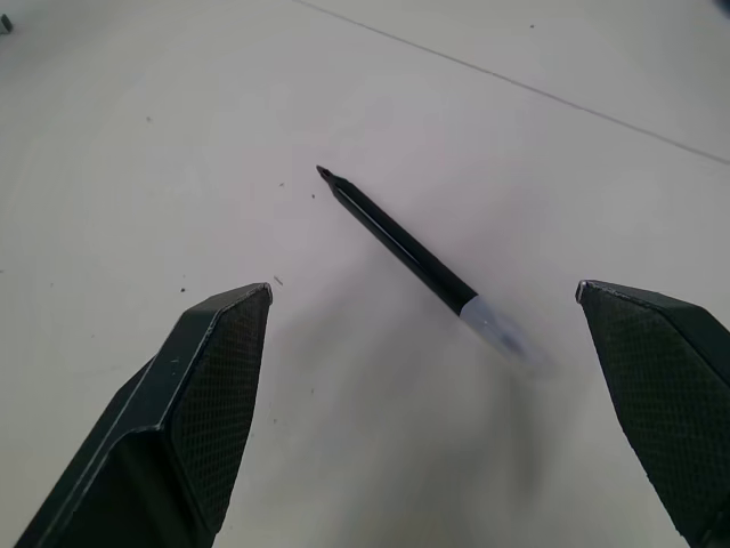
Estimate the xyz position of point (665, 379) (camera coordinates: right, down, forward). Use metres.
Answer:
(0.050, 0.017, 0.073)

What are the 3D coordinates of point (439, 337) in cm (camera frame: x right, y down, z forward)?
(3.0, 2.3, 16.6)

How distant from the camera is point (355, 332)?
16.7 cm

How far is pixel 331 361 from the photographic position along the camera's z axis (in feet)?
0.53

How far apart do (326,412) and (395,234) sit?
0.07 metres

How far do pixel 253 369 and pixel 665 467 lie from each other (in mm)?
75

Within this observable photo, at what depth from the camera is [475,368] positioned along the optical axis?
0.518 feet

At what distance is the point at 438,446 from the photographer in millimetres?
146

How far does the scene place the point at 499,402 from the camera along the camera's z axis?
0.15 metres

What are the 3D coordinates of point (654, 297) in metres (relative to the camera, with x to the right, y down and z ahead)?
(0.054, 0.004, 0.082)

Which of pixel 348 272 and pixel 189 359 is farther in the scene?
pixel 348 272

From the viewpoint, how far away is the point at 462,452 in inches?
5.69

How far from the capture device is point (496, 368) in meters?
0.16

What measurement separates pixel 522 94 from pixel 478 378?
0.17m

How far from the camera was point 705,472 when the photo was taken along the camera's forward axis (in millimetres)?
64

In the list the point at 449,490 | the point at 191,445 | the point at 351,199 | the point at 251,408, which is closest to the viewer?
the point at 191,445

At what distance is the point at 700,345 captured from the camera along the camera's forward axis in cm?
6.7

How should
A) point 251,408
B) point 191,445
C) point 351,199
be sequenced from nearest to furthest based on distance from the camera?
point 191,445 → point 251,408 → point 351,199

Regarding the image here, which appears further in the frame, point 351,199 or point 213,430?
point 351,199

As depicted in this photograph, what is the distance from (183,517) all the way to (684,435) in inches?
3.00

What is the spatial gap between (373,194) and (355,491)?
124mm

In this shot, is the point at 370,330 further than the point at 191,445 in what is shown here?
Yes

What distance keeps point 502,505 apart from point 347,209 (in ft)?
0.42
